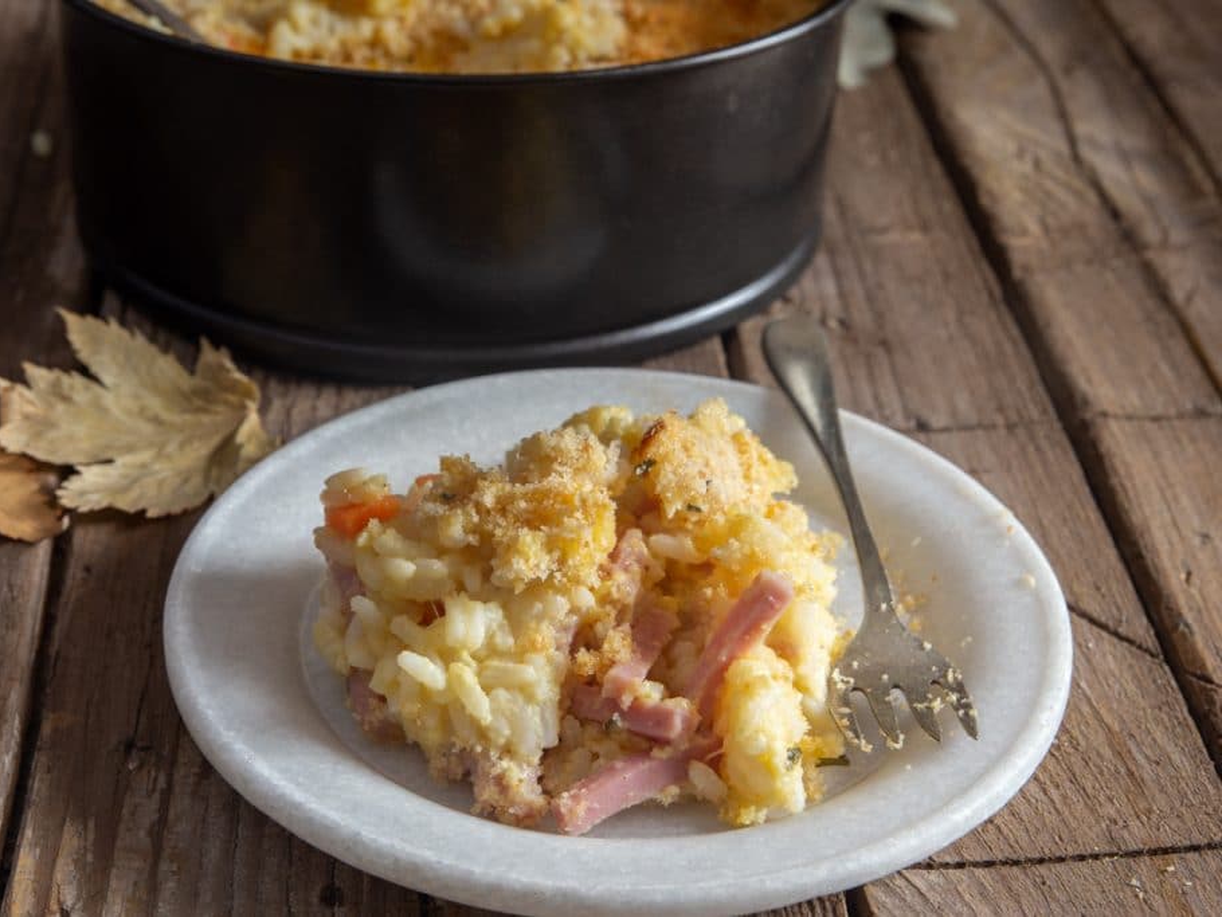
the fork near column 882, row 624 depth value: 23.8 inches
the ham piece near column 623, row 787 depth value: 21.9 inches
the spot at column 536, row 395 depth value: 27.3 inches
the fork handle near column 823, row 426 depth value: 26.7 inches
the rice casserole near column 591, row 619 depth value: 22.7 inches
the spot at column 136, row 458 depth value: 27.8 inches
